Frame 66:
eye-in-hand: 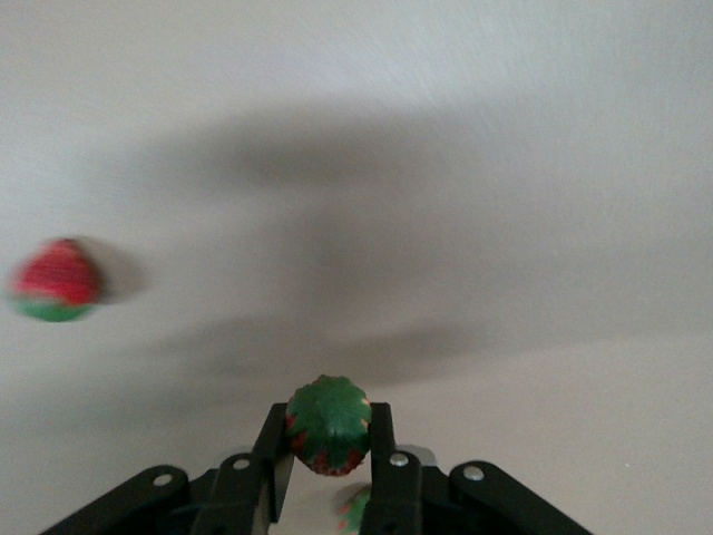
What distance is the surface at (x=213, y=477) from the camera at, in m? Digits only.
0.121
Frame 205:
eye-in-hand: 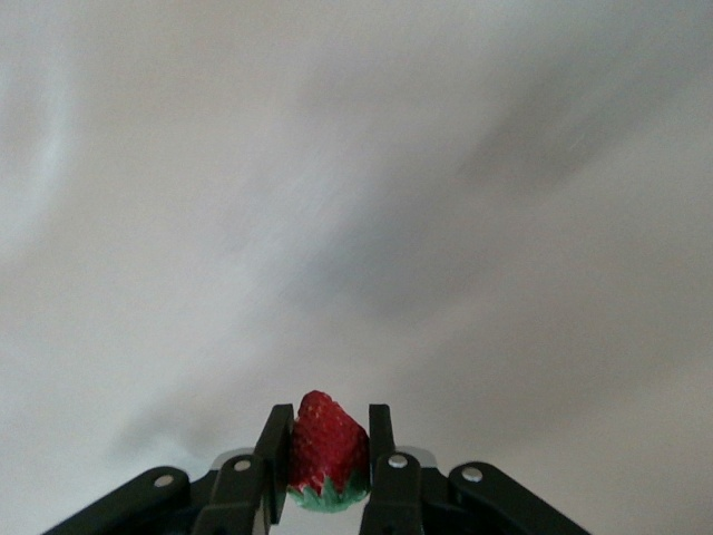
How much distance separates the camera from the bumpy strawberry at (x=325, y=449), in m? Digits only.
0.138
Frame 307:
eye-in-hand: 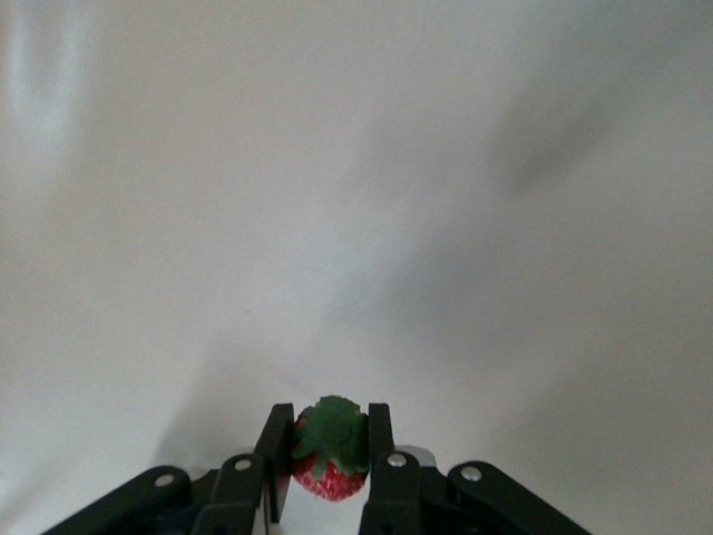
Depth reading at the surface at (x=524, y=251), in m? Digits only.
0.265
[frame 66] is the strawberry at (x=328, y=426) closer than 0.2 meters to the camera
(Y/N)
Y.
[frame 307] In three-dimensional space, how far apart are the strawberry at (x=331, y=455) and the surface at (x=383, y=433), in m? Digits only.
0.022
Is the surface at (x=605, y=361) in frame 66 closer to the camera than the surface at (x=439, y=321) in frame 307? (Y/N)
Y.
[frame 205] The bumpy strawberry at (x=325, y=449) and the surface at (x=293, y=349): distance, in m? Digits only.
0.202
